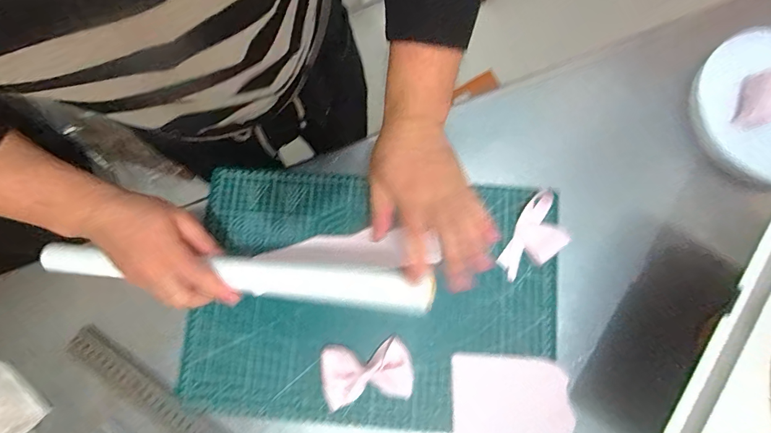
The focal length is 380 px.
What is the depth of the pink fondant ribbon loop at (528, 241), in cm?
46.5
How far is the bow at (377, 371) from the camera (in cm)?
44.1
